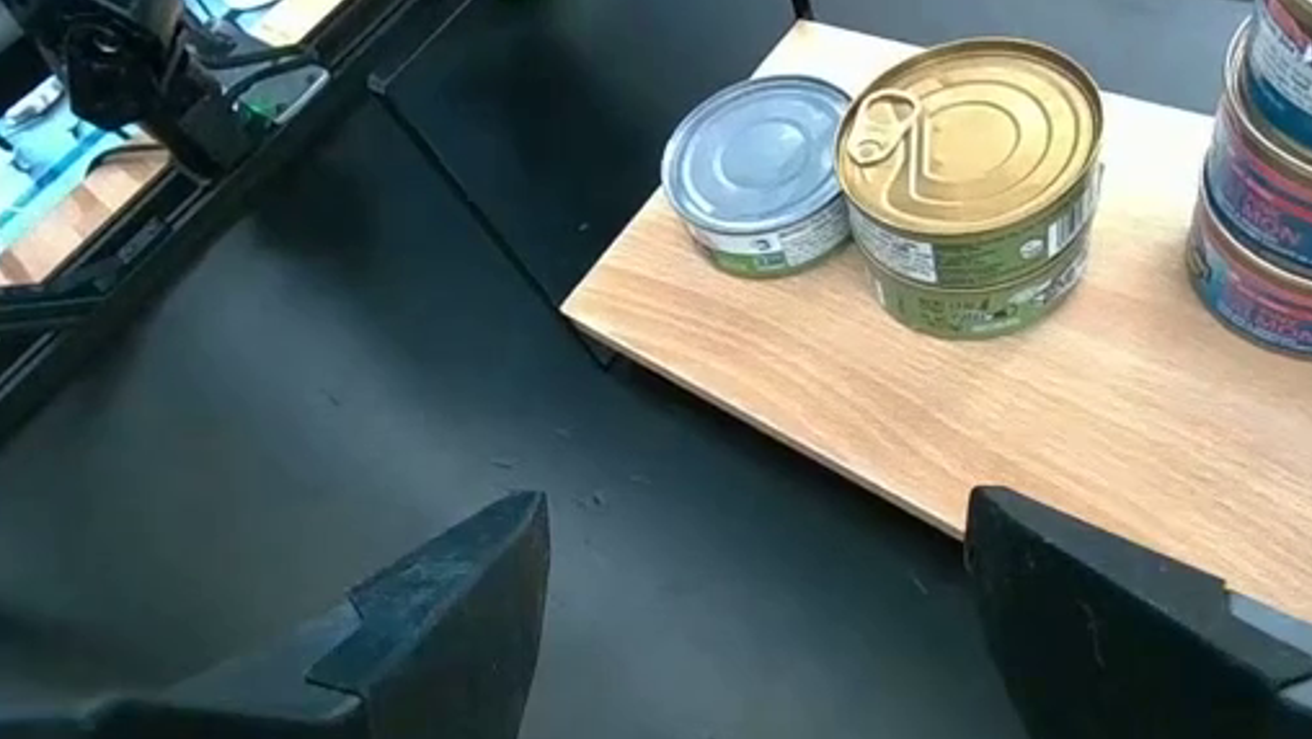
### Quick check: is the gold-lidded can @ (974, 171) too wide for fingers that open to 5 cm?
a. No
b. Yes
b

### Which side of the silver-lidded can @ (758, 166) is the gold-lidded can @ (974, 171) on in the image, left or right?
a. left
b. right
b

